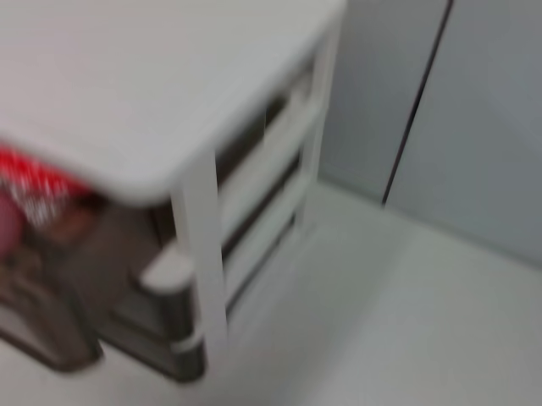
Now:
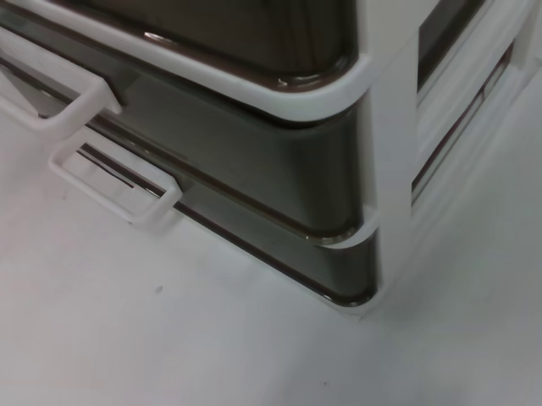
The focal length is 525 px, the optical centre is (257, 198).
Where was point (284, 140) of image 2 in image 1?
[152, 291]
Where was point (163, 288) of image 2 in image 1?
[47, 377]
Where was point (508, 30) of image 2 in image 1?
[282, 215]
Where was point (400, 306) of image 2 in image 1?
[220, 385]
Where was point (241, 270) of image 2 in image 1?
[110, 362]
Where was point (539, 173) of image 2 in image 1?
[309, 294]
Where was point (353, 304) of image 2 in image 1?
[189, 384]
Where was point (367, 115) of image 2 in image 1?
[196, 278]
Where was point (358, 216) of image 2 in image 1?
[190, 327]
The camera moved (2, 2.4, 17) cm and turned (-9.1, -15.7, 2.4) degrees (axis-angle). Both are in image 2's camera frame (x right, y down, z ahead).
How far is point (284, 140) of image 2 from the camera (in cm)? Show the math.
Match in image 1: (152, 291)
Lens distortion: small
With the camera's turn undone = (152, 291) rotated by (9.1, 15.7, -2.4) degrees = (300, 207)
Disparity in y = 207 - 140 = 67 px
Pixels from centre = 207 - 198 = 9 px
Depth = (focal length × move down - pixels from centre × move ahead) / disparity = (525 × 2.4 - 9 × 17) / 67 = (1260 - 153) / 67 = 1107 / 67 = 16.5 cm
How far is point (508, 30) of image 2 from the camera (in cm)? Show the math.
Match in image 1: (282, 215)
Lens distortion: small
With the camera's turn undone = (282, 215) rotated by (9.1, 15.7, -2.4) degrees = (432, 125)
Disparity in y = 125 - 30 = 95 px
Pixels from centre = 125 - 198 = -73 px
Depth = (focal length × move down - pixels from centre × move ahead) / disparity = (525 × 2.4 - (-73) × 17) / 95 = (1260 - (-1241)) / 95 = 2501 / 95 = 26.3 cm
